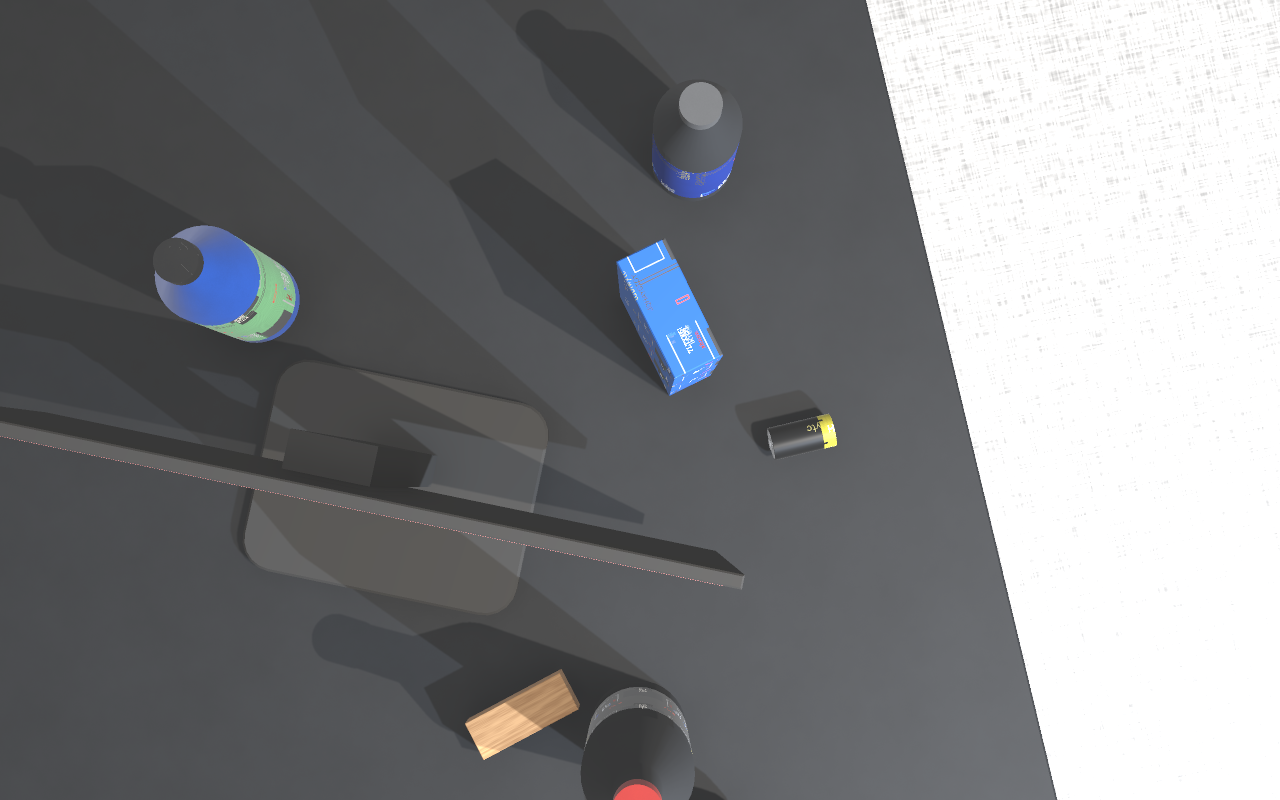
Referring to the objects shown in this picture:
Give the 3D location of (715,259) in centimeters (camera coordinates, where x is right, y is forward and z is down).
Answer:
(6.0, 121.2, -11.3)

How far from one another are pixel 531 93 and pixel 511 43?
0.145ft

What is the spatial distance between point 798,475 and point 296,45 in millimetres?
532

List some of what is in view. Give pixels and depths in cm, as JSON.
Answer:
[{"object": "bottle", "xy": [225, 284], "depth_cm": 104.2}, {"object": "box", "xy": [667, 316], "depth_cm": 101.9}]

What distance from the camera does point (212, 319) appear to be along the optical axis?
41.70 inches

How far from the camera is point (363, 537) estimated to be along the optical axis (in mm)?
1190

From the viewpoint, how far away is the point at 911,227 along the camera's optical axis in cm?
121.4

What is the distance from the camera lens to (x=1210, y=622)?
1.828m

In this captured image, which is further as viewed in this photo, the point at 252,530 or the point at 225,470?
the point at 252,530

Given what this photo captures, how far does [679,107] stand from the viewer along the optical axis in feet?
3.391

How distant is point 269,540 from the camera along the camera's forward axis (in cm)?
119.0

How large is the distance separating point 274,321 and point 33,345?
210 mm

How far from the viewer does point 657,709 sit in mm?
1052

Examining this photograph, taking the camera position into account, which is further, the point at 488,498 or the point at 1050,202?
the point at 1050,202

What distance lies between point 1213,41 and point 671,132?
42.67 inches

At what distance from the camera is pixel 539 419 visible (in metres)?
1.195

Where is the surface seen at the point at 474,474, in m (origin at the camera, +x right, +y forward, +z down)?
(-0.130, 1.192, 0.059)
